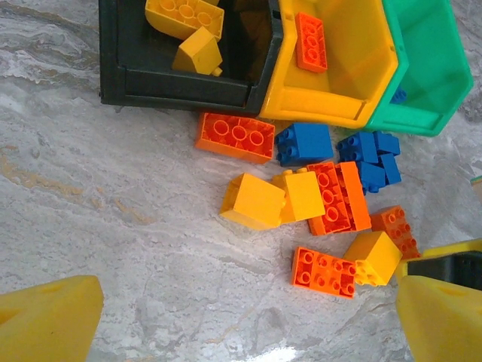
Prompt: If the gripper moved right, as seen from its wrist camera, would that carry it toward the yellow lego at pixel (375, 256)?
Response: Yes

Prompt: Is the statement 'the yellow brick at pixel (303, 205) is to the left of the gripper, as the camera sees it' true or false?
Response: False

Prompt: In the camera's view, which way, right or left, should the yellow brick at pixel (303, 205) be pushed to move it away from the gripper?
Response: Right

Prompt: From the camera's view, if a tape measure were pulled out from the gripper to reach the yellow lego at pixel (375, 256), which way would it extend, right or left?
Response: Right

